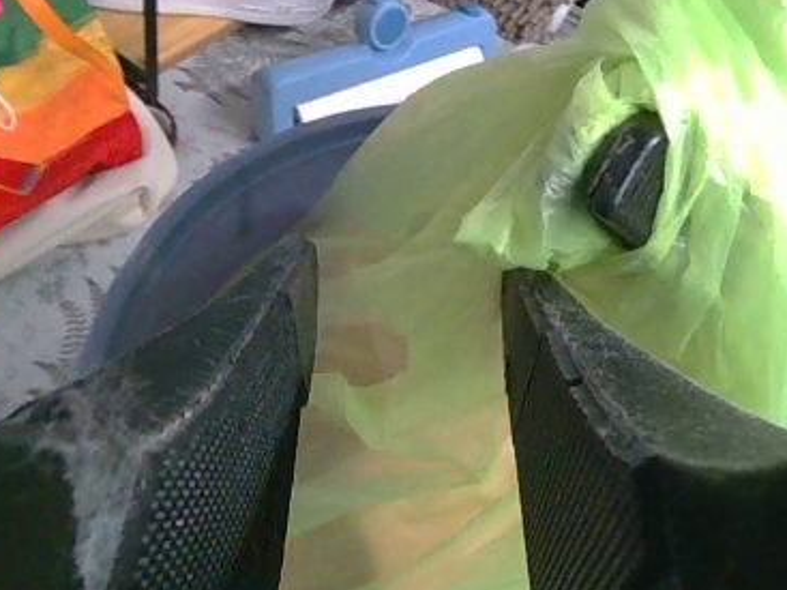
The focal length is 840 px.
How much space is there between your fingertips and the trash bag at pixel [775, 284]?
(A) 30 mm (B) 61 mm (C) 246 mm (D) 123 mm
Answer: B
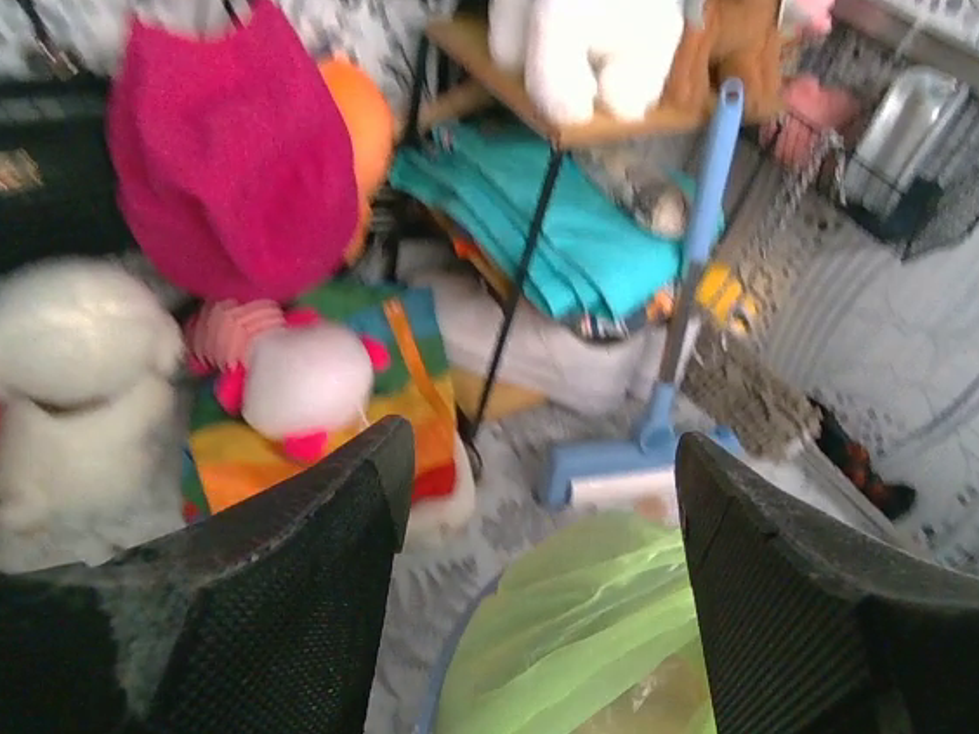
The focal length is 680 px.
How much space is there between your fingertips and the trash bag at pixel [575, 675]?
(A) 136 mm (B) 70 mm
Answer: A
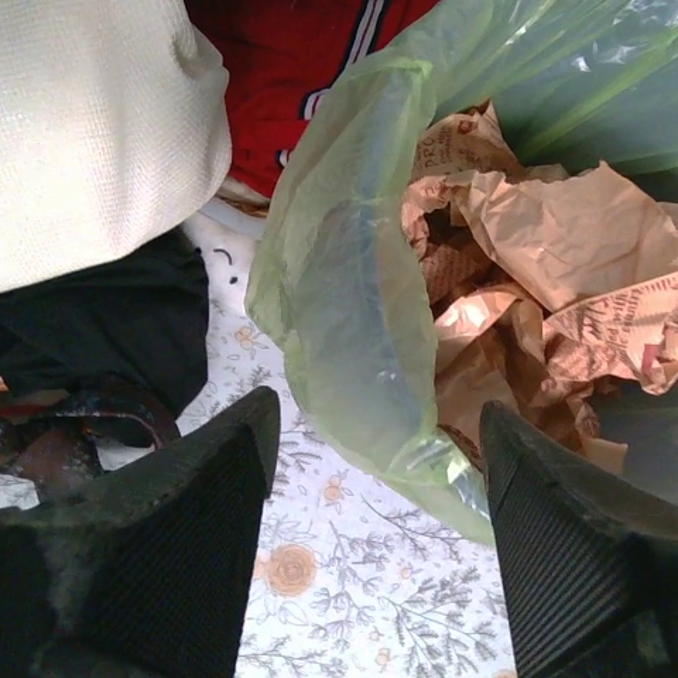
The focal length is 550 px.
How much space is there between your fingertips and the trash bag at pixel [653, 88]?
(A) 251 mm (B) 172 mm
Answer: A
